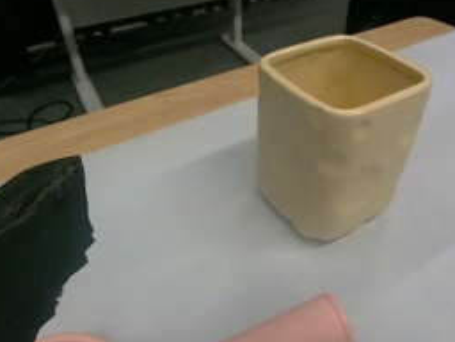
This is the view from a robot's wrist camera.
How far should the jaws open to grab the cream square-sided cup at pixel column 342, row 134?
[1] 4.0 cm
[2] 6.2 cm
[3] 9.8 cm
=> [3]
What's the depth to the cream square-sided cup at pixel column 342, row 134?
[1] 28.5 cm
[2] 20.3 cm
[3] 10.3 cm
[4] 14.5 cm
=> [2]
